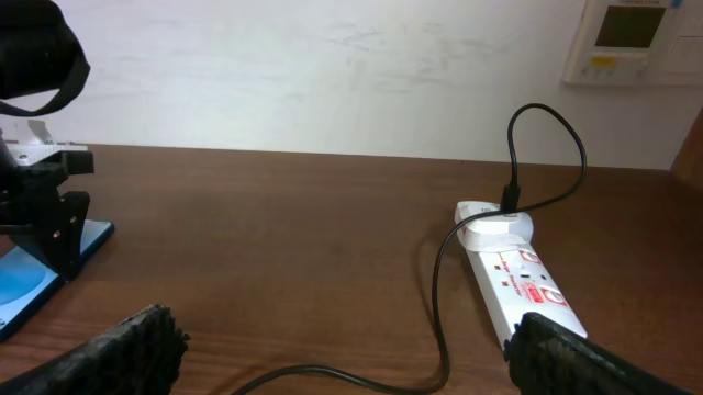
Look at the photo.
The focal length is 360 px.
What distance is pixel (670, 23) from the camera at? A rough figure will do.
52 centimeters
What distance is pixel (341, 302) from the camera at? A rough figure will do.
33 centimeters
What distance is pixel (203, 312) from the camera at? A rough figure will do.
31 centimeters
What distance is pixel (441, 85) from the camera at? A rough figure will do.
57 centimeters
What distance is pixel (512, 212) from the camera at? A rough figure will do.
36 centimeters
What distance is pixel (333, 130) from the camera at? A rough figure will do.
61 centimeters
